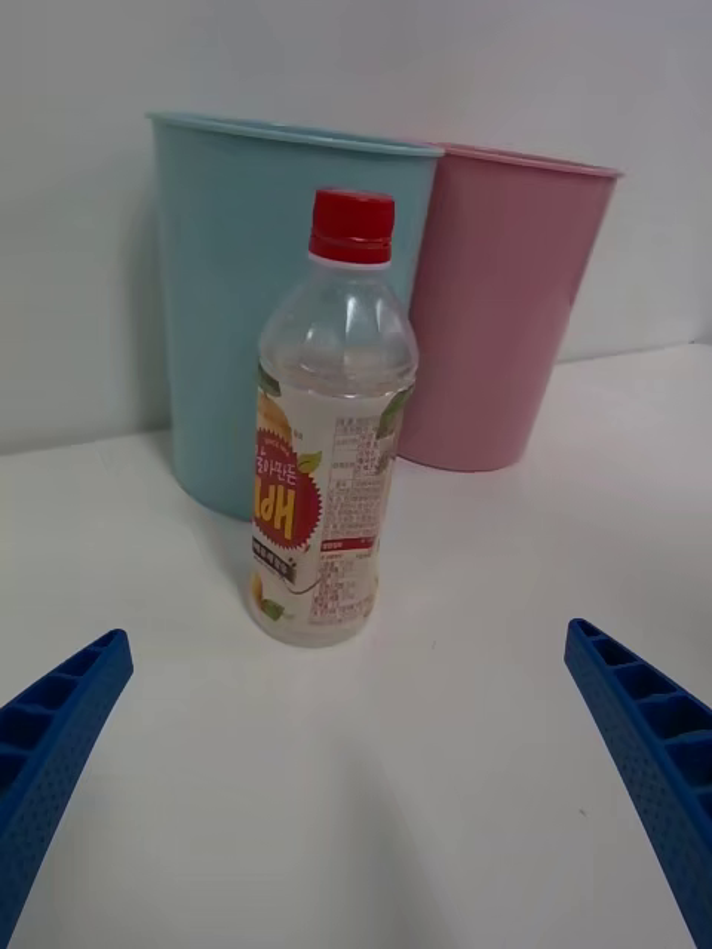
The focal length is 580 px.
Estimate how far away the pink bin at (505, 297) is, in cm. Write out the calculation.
True size ≈ 22.6 cm
Opposite edges: (471, 471), (529, 158)
Size in pixels = √((529 − 471)² + (471 − 158)²) = 318 px
Distance from the camera = focal length × true size / size in pixels = 580 × 22.6 / 318 = 41.2 cm
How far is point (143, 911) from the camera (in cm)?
18.9
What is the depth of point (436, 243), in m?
0.385
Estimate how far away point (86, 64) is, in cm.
33.3
